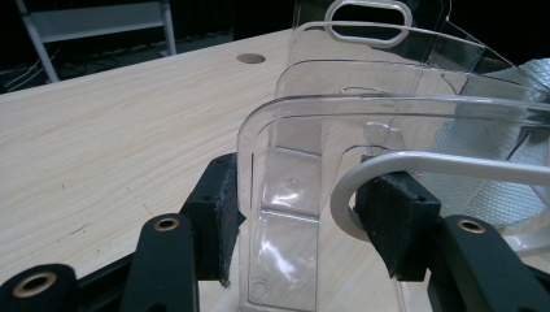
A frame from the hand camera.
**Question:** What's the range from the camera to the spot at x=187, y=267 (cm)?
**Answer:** That's 5.3 cm.

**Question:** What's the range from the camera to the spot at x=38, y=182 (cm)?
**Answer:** That's 23.5 cm.

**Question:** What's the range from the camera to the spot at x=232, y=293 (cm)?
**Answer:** That's 17.6 cm.

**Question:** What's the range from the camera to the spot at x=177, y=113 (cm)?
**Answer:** That's 33.2 cm.

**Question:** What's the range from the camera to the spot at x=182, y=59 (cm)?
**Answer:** That's 45.7 cm.

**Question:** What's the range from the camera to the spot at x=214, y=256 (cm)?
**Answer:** That's 7.4 cm.

